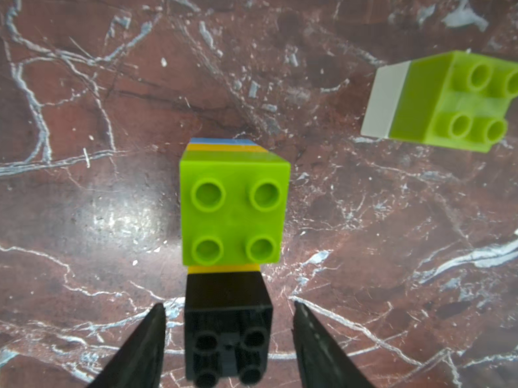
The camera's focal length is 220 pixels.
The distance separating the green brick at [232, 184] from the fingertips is 6 centimeters.
